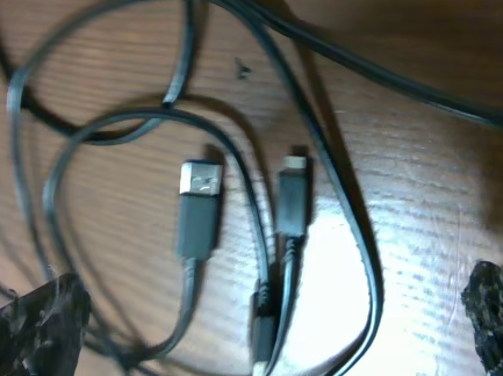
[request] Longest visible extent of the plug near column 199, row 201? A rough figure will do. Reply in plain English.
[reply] Judging from the image, the plug near column 199, row 201 is about 0.04 meters long.
